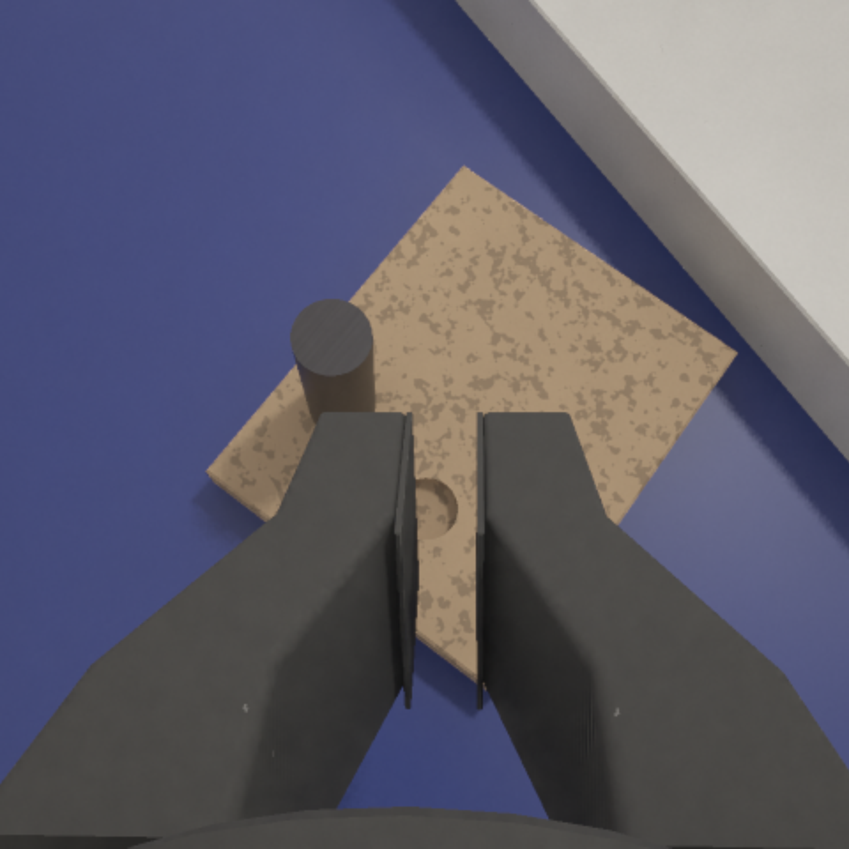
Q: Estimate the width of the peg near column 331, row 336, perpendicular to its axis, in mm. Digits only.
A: 11
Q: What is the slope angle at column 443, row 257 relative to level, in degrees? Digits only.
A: 0
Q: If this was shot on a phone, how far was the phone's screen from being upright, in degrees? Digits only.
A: 74
